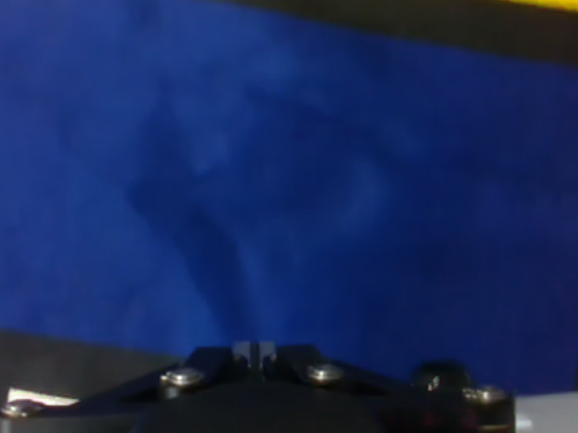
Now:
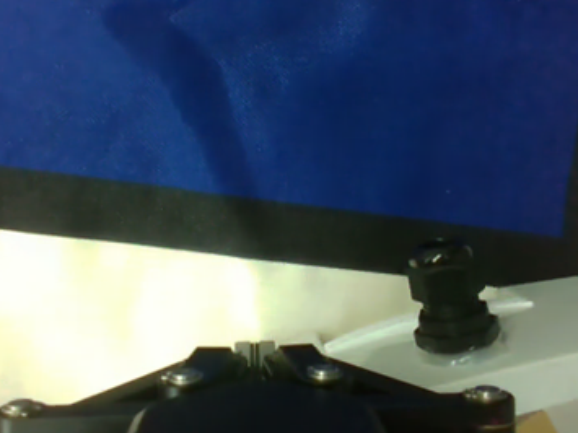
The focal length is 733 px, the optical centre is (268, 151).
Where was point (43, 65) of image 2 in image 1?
[65, 236]
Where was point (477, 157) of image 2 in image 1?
[486, 337]
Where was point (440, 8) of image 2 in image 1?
[453, 191]
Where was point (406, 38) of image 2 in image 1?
[418, 218]
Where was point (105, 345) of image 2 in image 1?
out of view
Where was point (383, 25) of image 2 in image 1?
[396, 205]
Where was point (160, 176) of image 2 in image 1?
[172, 345]
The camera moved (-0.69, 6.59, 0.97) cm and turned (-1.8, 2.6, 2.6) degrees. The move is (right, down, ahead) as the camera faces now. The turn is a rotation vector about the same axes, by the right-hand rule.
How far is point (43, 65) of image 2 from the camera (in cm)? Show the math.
Same point in image 1: (65, 236)
Lens distortion: small
Corrected for the turn = (65, 236) rotated by (1.8, -2.6, -2.6) degrees = (33, 224)
Parallax in y = 224 − 65 = 159 px
Pixels from centre = 224 − 151 = 73 px
Depth = (focal length × move down − pixels from centre × move ahead) ÷ parallax = (733 × 6.59 − 73 × 0.97) ÷ 159 = (4830.47 − 70.81) ÷ 159 = 4759.66 ÷ 159 = 29.9 cm
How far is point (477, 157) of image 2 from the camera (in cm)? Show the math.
Same point in image 1: (486, 337)
Lens distortion: small
Corrected for the turn = (486, 337) rotated by (1.8, -2.6, -2.6) degrees = (456, 301)
Parallax in y = 301 − 157 = 144 px
Pixels from centre = 301 − 151 = 150 px
Depth = (focal length × move down − pixels from centre × move ahead) ÷ parallax = (733 × 6.59 − 150 × 0.97) ÷ 144 = (4830.47 − 145.5) ÷ 144 = 4684.97 ÷ 144 = 32.5 cm
